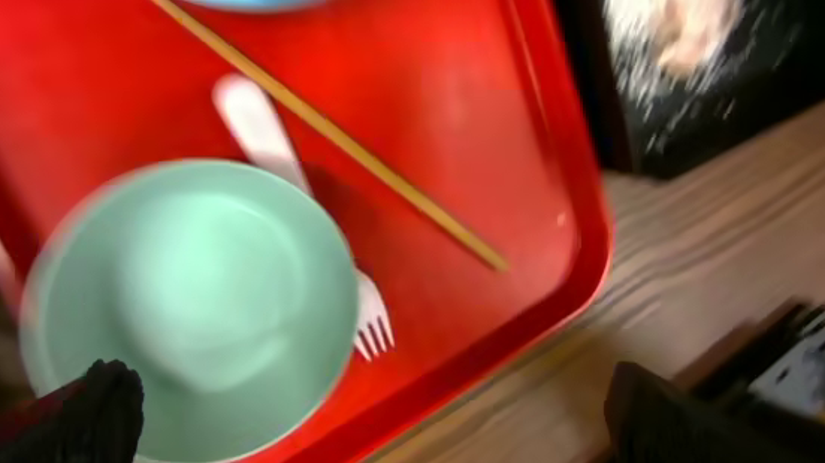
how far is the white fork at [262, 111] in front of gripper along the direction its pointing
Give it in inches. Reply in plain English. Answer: I'd say 6.0 inches.
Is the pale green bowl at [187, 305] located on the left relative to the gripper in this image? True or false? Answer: True
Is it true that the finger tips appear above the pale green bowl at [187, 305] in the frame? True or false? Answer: False.
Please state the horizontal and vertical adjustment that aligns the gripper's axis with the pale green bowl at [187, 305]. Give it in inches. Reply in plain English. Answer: The gripper should go 3.4 inches left and 2.5 inches down.
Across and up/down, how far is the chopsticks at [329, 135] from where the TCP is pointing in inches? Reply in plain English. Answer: Approximately 0.9 inches left and 0.1 inches up.
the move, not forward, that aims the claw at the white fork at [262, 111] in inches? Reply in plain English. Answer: 2.0 inches left and 0.7 inches up.
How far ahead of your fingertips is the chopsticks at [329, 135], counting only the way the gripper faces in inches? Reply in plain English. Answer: 6.5 inches more.
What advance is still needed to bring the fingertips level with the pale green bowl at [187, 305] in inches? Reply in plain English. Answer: Around 4.4 inches to go.
